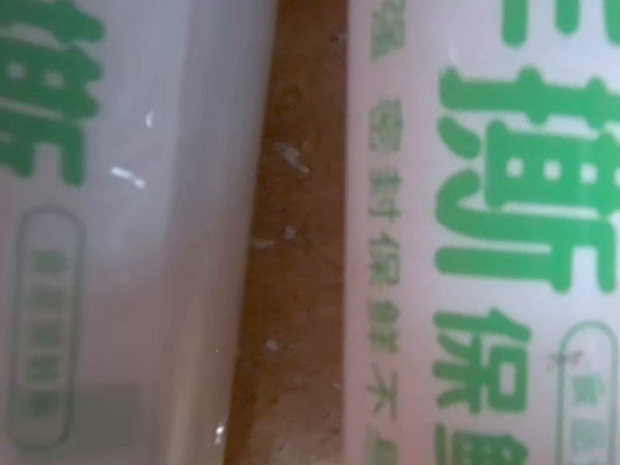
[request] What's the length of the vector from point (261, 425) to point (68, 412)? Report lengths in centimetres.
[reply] Roughly 5.2 cm
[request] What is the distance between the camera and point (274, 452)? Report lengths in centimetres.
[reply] Roughly 13.6 cm
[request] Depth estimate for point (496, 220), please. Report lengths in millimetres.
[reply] Roughly 57 mm
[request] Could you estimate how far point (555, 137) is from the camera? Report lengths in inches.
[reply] Roughly 2.2 in
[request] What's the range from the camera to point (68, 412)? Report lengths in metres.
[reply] Roughly 0.092 m
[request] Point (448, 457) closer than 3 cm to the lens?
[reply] No
